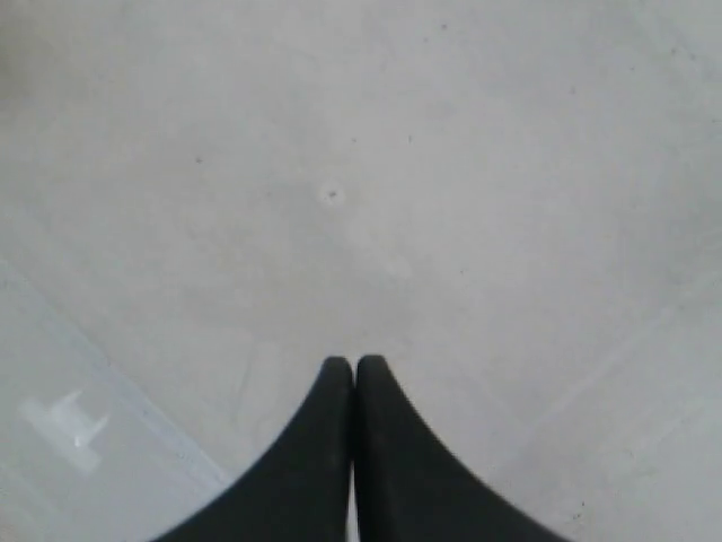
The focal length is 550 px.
### Let me know the depth of the point at (x=439, y=188). No need to be exact.
Approx. 8 inches

### Estimate depth: the point at (x=225, y=61). No need to be exact.
Approx. 7 inches

### Looking at this photo, what's the depth of the point at (x=617, y=212)? No need to be exact.
Approx. 8 inches

### What distance separates the point at (x=422, y=40) from the camera? No need to be exact.
Approx. 7 inches

